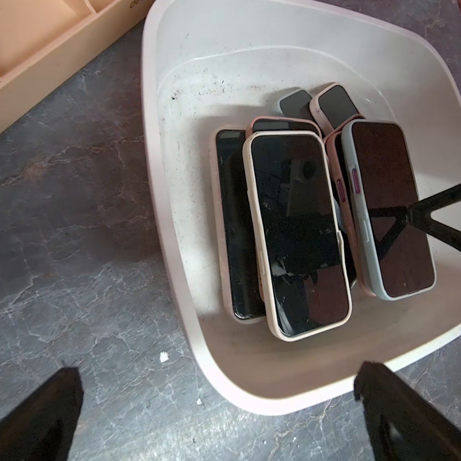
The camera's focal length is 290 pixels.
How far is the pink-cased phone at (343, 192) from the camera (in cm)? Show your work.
Real size ≈ 14.1 cm
Edge pixels: (331, 133), (364, 292)
Apparent size = √((364 − 331)² + (292 − 133)²) = 162 px
Distance from the camera = focal length × real size ÷ apparent size = 290 × 14.1 ÷ 162 = 25.2 cm
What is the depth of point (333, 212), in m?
0.248
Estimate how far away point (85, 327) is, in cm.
20.7
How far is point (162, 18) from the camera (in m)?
0.195
